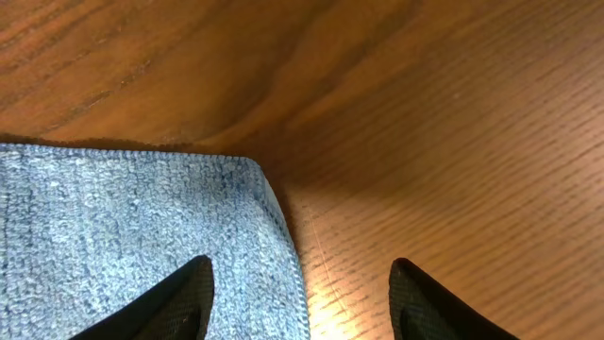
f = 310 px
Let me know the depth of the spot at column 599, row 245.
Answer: Maybe 0.137 meters.
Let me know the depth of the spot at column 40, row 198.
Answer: Maybe 0.126 meters.
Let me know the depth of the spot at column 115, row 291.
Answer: Maybe 0.129 meters.
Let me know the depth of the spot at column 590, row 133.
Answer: Maybe 0.132 meters.
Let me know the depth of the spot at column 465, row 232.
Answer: Maybe 0.134 meters.
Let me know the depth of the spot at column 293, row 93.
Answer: Maybe 0.126 meters.
